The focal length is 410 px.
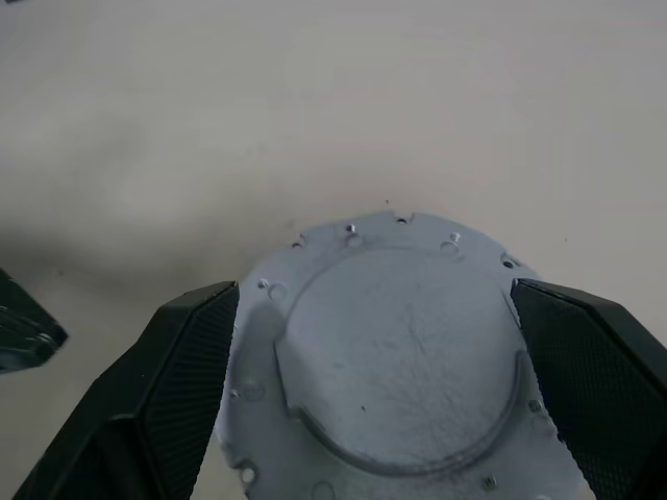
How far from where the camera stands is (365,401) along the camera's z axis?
8.8 cm

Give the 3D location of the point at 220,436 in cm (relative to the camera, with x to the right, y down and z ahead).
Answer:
(-2.3, 4.0, 8.8)

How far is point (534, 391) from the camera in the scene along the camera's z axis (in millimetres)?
87

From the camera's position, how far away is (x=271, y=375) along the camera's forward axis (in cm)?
9.3

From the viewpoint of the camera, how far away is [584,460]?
72 mm

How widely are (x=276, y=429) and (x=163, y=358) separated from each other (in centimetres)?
3.4

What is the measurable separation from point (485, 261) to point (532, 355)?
1.05 inches

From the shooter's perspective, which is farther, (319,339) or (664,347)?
(319,339)

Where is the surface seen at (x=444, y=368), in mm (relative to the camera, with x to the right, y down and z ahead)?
(26, 26, 90)

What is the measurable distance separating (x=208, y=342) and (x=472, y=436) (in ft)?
0.184

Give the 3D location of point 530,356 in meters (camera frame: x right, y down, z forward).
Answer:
(0.046, 0.024, 0.091)

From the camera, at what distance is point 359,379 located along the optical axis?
0.090 meters

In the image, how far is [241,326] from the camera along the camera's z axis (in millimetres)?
103

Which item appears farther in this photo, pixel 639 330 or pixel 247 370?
pixel 247 370

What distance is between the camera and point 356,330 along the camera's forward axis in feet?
0.317

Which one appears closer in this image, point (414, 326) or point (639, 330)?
point (639, 330)

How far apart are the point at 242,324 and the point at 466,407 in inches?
2.17

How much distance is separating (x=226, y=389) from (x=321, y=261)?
0.039 m

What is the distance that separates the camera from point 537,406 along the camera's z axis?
8.6 centimetres

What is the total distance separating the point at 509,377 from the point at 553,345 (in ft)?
0.039

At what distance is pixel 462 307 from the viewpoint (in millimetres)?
99
